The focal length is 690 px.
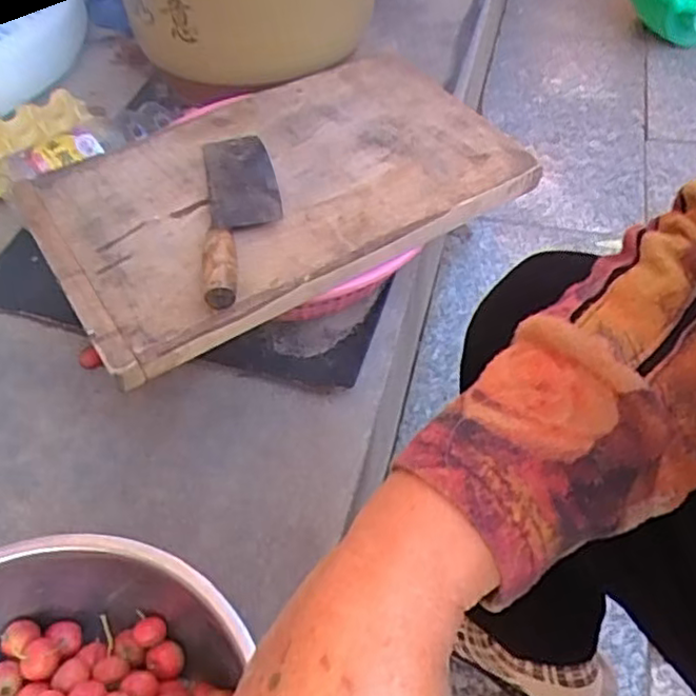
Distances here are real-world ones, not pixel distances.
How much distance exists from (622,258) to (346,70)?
1.793ft

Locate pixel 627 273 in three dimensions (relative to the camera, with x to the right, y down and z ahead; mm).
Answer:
(120, -32, 300)

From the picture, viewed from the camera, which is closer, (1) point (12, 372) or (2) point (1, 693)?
(2) point (1, 693)

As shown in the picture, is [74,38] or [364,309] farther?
[74,38]

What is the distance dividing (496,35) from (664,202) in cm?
54.7

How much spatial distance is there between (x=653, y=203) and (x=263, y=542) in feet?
2.991

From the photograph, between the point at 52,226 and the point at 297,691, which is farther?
the point at 52,226

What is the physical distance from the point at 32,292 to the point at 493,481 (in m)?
0.641

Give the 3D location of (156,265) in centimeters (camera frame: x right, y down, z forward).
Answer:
(-16.6, -7.1, 59.9)

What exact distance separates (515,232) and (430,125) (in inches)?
16.86

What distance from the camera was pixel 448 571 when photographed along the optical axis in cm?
23.3

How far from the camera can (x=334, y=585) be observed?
0.772 feet

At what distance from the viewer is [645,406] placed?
0.263 metres

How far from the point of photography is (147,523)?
0.590 m

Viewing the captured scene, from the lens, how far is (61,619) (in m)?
0.522

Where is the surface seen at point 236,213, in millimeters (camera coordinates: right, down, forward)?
(-100, -121, 623)

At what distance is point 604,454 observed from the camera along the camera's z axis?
0.261m

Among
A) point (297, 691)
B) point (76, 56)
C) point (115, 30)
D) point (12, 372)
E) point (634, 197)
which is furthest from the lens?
point (634, 197)

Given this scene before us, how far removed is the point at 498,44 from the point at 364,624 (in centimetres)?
143.8

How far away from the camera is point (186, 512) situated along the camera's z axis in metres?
0.603

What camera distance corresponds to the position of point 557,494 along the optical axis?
0.254 metres

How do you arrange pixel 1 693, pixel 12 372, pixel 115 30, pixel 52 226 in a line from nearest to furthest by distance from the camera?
pixel 1 693 < pixel 52 226 < pixel 12 372 < pixel 115 30

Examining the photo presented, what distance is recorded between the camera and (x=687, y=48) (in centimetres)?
146.2
